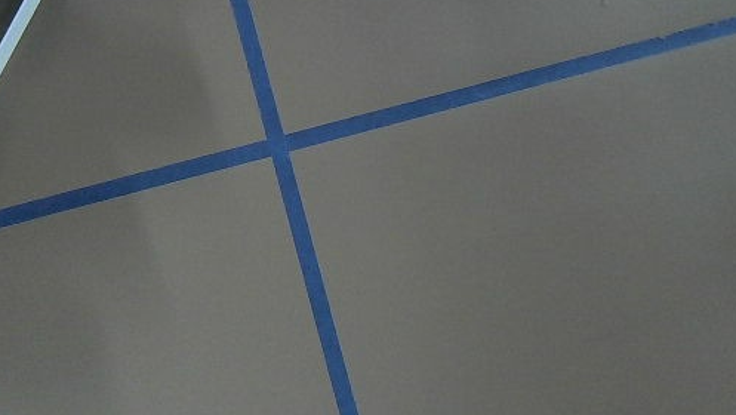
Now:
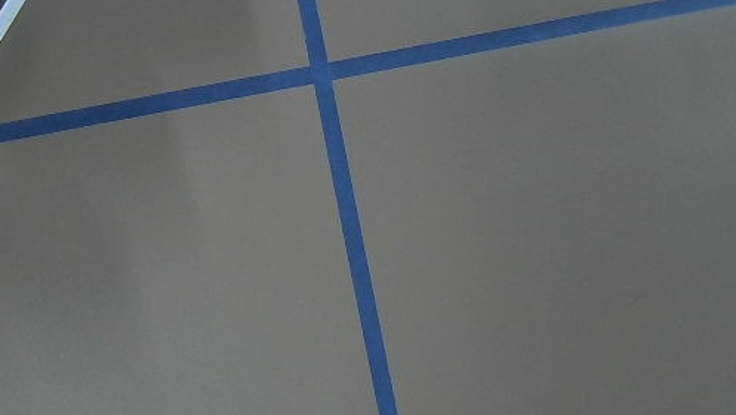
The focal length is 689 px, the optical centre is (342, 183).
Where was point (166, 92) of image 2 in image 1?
[129, 175]
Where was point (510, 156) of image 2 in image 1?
[465, 212]
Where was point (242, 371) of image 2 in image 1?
out of view
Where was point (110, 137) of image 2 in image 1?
[77, 222]
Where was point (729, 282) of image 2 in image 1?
[686, 318]
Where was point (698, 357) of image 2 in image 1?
[662, 394]
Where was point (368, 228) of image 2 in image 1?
[333, 293]
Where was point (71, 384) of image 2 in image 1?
out of view
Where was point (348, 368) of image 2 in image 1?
out of view
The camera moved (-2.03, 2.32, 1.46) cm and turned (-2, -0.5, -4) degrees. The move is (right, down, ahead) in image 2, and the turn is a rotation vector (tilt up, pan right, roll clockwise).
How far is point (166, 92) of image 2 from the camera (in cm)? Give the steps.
Match in image 1: (129, 175)
Lens distortion: small
Corrected for the turn = (129, 175) rotated by (2, 0.5, 4) degrees = (137, 136)
Shift in y = 136 - 92 = 44 px
Pixels from centre = 136 - 183 = -47 px
Depth = (focal length × move down - pixels from centre × move ahead) / shift = (689 × 2.32 - (-47) × 1.46) / 44 = (1598.48 - (-68.62)) / 44 = 1667.1 / 44 = 37.9 cm
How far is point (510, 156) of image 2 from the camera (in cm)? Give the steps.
Match in image 1: (465, 212)
Lens distortion: small
Corrected for the turn = (465, 212) rotated by (2, 0.5, 4) degrees = (470, 197)
Shift in y = 197 - 156 = 41 px
Pixels from centre = 197 - 183 = 14 px
Depth = (focal length × move down - pixels from centre × move ahead) / shift = (689 × 2.32 - 14 × 1.46) / 41 = (1598.48 - 20.44) / 41 = 1578.04 / 41 = 38.5 cm
